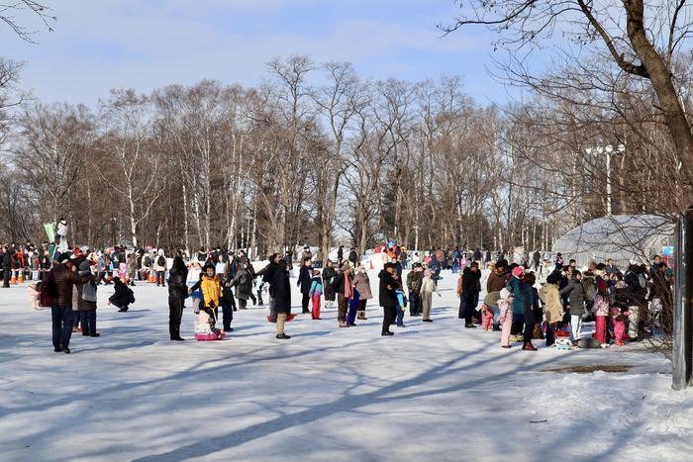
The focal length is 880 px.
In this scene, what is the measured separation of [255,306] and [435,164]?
44.3m

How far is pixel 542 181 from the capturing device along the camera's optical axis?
11930mm

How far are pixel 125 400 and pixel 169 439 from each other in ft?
7.71

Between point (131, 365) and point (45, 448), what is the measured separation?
5.70 meters

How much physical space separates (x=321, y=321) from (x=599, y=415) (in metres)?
14.1

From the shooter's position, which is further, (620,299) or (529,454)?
(620,299)

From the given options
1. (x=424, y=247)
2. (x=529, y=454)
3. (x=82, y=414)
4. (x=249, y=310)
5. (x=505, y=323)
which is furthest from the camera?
(x=424, y=247)

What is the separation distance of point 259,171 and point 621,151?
4871 centimetres

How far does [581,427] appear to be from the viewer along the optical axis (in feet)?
30.0

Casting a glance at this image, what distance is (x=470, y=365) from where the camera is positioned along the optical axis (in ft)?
49.0

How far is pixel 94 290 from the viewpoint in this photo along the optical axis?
56.9 ft

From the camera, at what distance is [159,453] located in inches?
317

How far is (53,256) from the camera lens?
37500 mm

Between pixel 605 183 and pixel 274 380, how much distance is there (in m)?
5.32

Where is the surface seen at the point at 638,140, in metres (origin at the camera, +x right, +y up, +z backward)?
(3.50, 1.08, -10.63)

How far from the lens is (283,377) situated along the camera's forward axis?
12906mm

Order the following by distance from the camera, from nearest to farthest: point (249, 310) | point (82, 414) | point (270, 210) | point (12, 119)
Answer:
point (82, 414) → point (249, 310) → point (12, 119) → point (270, 210)

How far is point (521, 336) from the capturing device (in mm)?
19047

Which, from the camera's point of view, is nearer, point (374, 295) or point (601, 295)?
point (601, 295)

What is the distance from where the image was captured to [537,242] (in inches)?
2985

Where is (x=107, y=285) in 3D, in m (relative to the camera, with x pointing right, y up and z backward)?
(-10.15, -2.31, -37.56)

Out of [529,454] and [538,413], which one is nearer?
[529,454]

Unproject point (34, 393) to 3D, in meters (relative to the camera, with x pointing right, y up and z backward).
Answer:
(-3.88, -2.02, -10.98)
